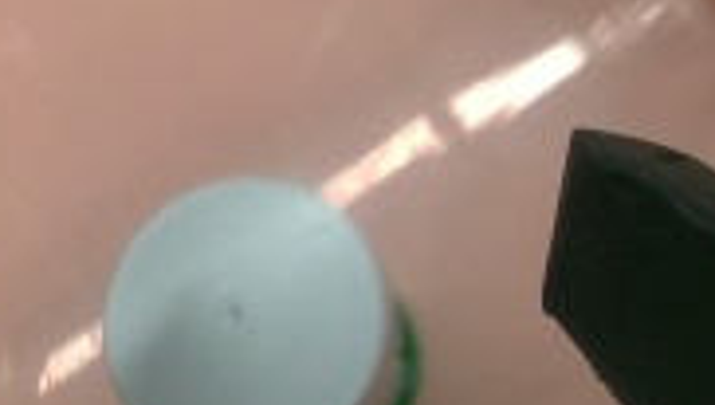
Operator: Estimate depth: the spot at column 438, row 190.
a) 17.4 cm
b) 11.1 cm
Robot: a
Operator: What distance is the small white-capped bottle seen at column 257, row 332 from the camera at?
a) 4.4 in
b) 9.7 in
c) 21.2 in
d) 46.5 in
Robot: a
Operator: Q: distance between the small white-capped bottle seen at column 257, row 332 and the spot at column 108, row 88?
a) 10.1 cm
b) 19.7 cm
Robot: a
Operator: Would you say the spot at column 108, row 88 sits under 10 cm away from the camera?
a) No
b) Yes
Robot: a
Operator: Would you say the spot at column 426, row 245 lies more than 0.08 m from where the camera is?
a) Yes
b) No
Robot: a
